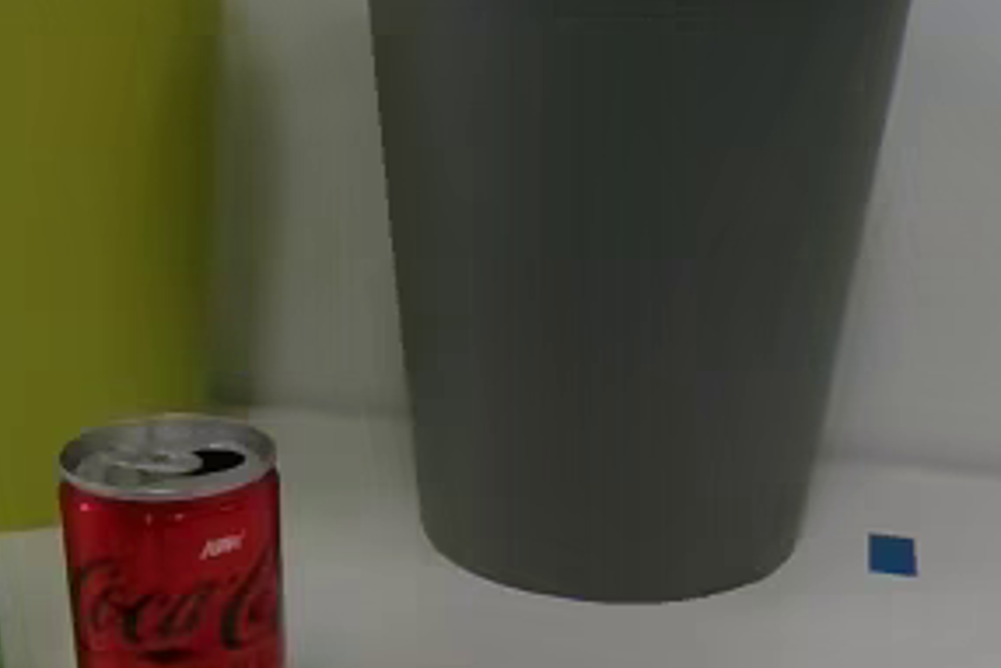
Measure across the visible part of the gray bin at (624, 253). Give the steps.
Physical span: about 16.2 cm
Edges: (397, 258), (844, 287)
Apparent span = sqrt((844 - 397)^2 + (287 - 258)^2) = 448 px
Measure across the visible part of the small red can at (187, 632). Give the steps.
Physical span: about 5.0 cm
Edges: (75, 636), (282, 629)
Apparent span = sqrt((282 - 75)^2 + (636 - 629)^2) = 207 px
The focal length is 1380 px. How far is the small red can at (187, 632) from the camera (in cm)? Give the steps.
Distance from the camera = focal length * physical span / apparent span = 1380 * 5.0 / 207 = 33.3 cm
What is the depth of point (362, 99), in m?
0.623
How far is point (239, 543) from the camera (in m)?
0.333
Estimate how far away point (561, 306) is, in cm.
46.1
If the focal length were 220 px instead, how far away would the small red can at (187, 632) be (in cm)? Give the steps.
Distance from the camera = focal length * physical span / apparent span = 220 * 5.0 / 207 = 5.3 cm
